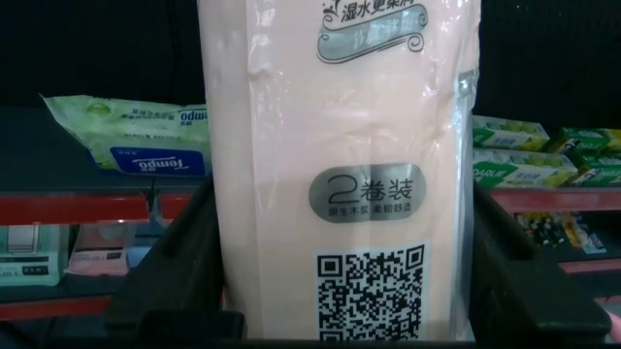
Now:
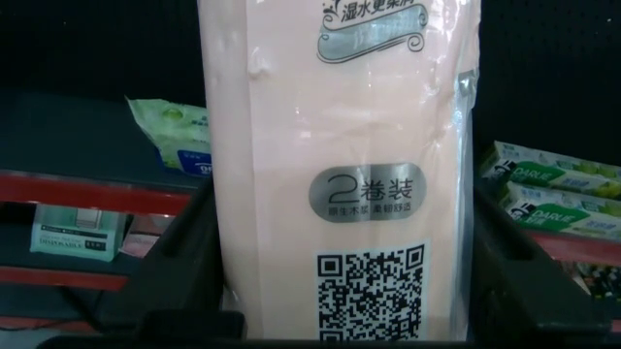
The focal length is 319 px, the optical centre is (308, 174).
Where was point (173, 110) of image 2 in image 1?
[98, 105]
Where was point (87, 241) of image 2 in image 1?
[25, 267]
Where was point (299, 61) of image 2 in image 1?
moved
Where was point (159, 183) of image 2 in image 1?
[96, 187]
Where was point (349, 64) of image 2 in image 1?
moved
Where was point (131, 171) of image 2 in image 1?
[62, 178]
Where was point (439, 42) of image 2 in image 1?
moved
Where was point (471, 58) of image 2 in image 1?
on the gripper
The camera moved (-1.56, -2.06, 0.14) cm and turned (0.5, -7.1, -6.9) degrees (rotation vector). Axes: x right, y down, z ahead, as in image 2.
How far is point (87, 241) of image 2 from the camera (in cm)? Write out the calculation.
In image 1: (25, 267)
Lens distortion: small
With the camera's turn undone = (25, 267) rotated by (-0.5, 7.1, 6.9) degrees = (80, 232)
Shift in y = 232 - 241 = -9 px, too small to triangulate
Depth by eye ≈ 70.5 cm
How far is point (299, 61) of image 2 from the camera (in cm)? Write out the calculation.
In image 1: it moved, so can't triangulate
Depth by eye ≈ 6.9 cm
